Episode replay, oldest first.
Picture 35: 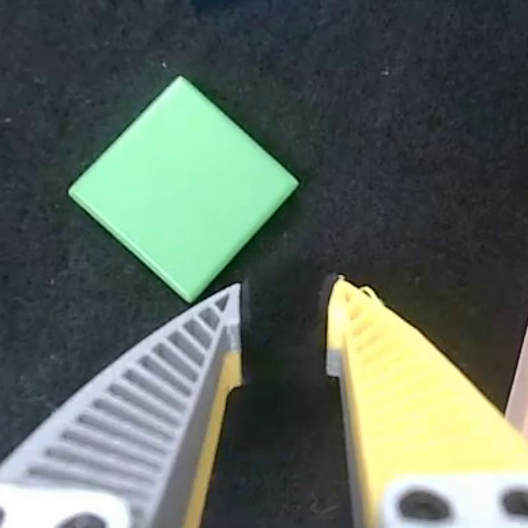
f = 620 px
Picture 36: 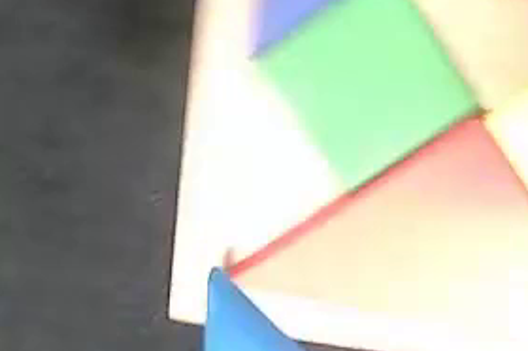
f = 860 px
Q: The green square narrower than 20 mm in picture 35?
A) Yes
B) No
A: B) No
